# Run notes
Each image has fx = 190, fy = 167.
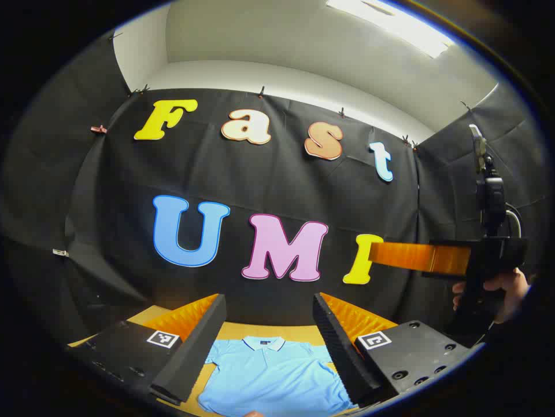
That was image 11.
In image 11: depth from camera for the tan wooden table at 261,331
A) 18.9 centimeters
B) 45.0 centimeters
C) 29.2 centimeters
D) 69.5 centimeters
D

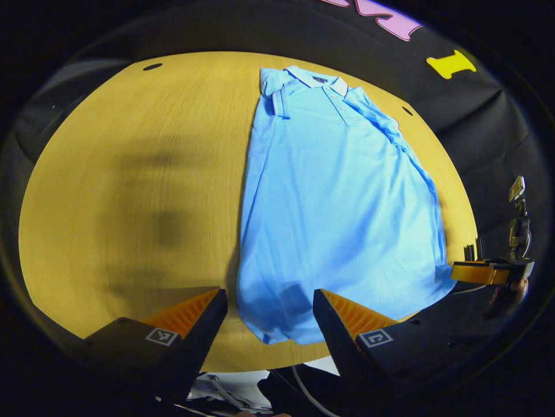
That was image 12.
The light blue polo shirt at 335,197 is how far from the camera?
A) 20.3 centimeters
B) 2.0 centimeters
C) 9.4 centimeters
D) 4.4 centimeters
A

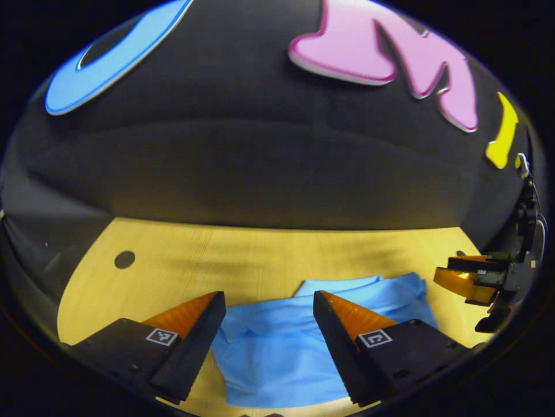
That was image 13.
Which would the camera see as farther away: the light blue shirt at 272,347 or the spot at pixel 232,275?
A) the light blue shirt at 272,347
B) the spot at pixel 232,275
B

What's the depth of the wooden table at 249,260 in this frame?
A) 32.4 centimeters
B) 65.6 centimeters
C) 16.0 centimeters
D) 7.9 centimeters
A

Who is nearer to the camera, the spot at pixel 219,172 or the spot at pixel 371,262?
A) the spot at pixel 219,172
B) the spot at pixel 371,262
A

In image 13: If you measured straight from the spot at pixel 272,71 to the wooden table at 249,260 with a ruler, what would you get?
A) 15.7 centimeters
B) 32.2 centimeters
B

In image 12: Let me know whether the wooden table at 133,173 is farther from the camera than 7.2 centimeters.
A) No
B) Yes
B

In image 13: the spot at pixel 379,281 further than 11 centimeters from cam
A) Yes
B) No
A

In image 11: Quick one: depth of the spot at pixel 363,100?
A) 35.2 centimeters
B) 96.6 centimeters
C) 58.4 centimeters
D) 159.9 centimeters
D

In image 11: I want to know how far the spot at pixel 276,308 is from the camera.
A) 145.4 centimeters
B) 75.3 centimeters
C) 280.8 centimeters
B

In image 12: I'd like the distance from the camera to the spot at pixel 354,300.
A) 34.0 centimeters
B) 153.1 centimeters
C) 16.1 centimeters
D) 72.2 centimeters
C

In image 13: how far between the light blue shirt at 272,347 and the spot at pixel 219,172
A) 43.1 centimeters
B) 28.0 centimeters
B

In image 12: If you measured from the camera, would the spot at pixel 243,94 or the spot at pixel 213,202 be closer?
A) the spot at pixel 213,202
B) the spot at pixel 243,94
A

